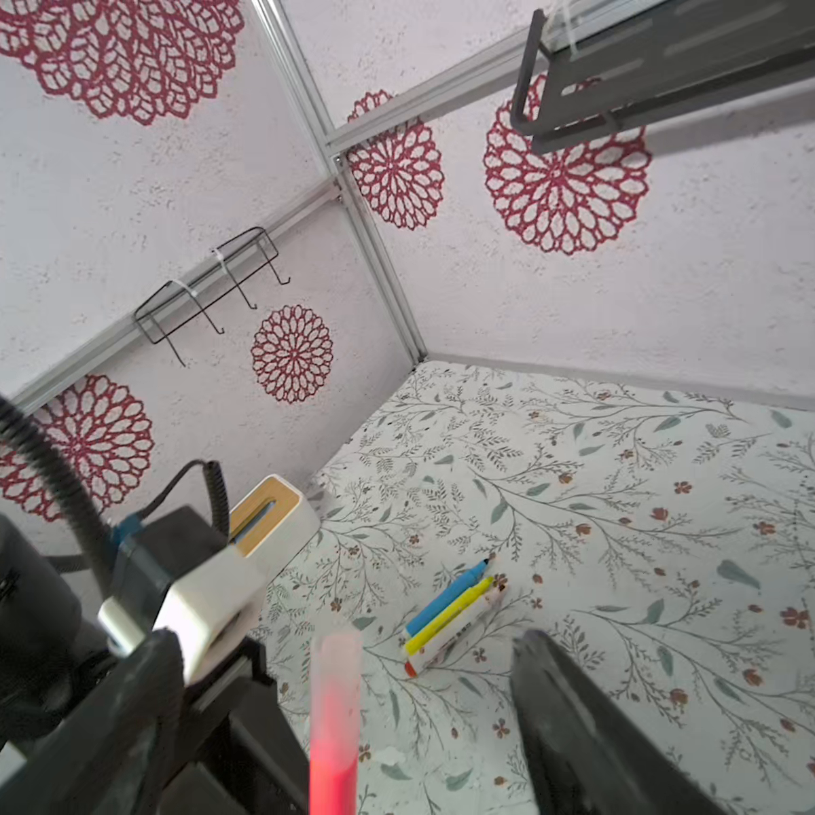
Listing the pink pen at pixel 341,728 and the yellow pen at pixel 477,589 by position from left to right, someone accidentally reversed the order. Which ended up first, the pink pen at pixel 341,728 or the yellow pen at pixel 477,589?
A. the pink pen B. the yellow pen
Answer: B
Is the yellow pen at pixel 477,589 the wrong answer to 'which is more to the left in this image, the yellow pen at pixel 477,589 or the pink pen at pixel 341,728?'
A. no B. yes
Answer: B
